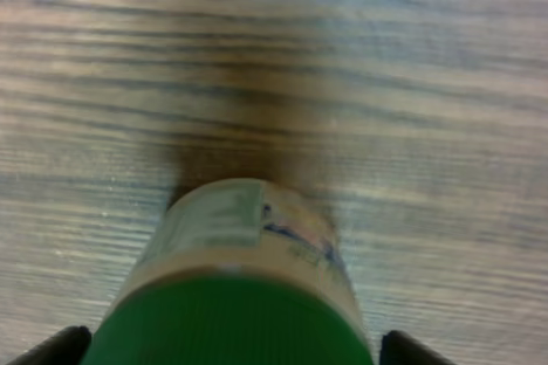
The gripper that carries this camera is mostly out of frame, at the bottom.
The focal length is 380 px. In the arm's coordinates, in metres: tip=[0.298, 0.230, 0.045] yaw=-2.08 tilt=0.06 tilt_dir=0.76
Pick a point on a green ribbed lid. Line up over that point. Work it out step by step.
Green ribbed lid: at (221, 346)
Going straight down, the gripper lands at: (247, 246)
Offset right in the picture ~ -0.001 m
Offset up in the picture ~ 0.024 m (measured parallel to the ground, though from here the point appears below the landing spot)
Picture right, in the arm's axes = (cos(yaw), sin(yaw)) = (cos(-2.08), sin(-2.08)) = (-0.487, -0.873)
Picture up, in the arm's axes = (-sin(yaw), cos(yaw)) = (0.873, -0.487)
Move = offset right * picture right + offset up * picture up = -0.001 * (-0.487, -0.873) + 0.024 * (0.873, -0.487) = (0.021, -0.011) m
New position = tip + move = (0.298, 0.230) + (0.021, -0.011) = (0.319, 0.219) m
Length of the move = sqrt(0.021**2 + (-0.011)**2) = 0.024 m
Lined up to begin with (within 0.02 m)? 0.024 >= 0.02, so no
